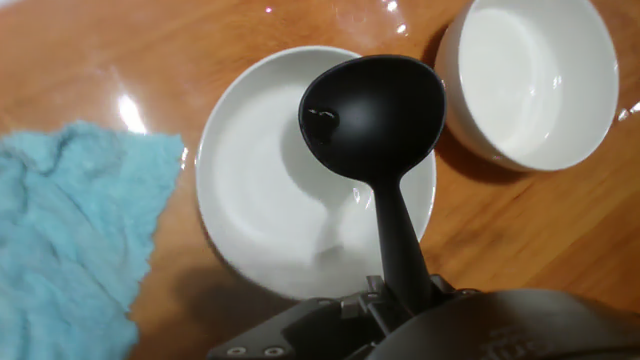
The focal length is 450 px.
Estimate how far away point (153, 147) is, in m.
0.359
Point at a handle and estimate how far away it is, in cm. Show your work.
Location: (407, 280)
Endpoints: (381, 254), (417, 242)
Size in the image = √((417 − 381)² + (254 − 242)²) = 38 px
Actual size ≈ 1.4 cm
Depth = focal length × actual size / size in the image = 450 × 1.4 / 38 = 16.6 cm
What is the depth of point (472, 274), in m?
0.464
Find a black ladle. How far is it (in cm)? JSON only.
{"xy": [374, 103], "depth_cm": 23.5}
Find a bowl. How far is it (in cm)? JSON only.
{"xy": [527, 61], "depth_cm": 47.4}
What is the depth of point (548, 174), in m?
0.504
